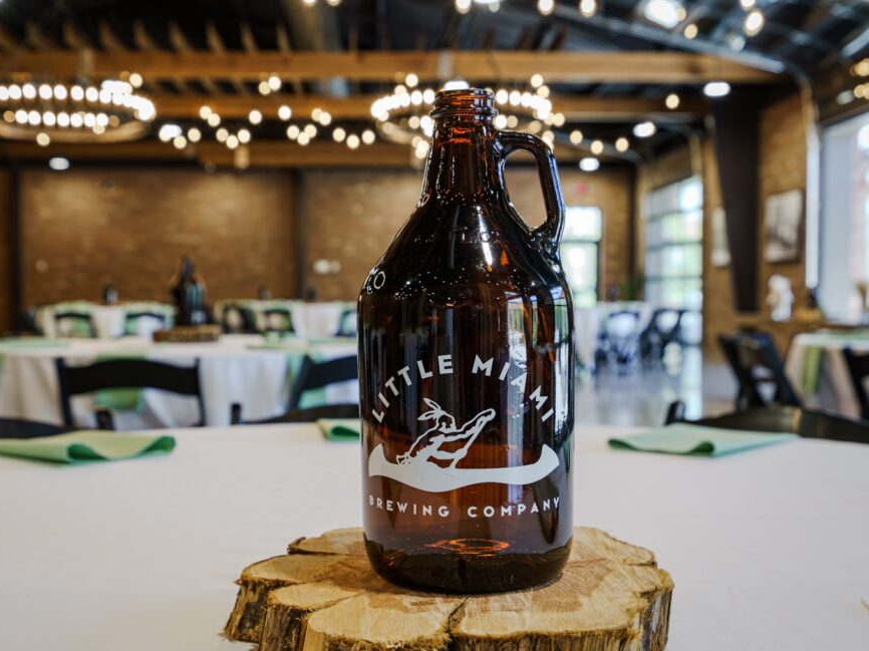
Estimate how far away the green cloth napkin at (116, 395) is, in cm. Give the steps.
Opposite edges: (117, 356), (117, 411)
Physical span ≈ 19.9 cm
Span in pixels = 411 - 356 = 55 px
Focal length ≈ 860 px
Depth = focal length × physical span / span in pixels = 860 × 19.9 / 55 = 311.2 cm
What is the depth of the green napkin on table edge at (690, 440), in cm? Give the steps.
Opposite edges: (619, 435), (778, 443)
Physical span ≈ 23.3 cm
Span in pixels = √((778 - 619)² + (443 - 435)²) = 159 px
Depth = focal length × physical span / span in pixels = 860 × 23.3 / 159 = 126.0 cm
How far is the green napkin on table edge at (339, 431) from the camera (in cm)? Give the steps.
Opposite edges: (319, 429), (360, 429)
Physical span ≈ 6.5 cm
Span in pixels = 360 - 319 = 41 px
Depth = focal length × physical span / span in pixels = 860 × 6.5 / 41 = 136.3 cm
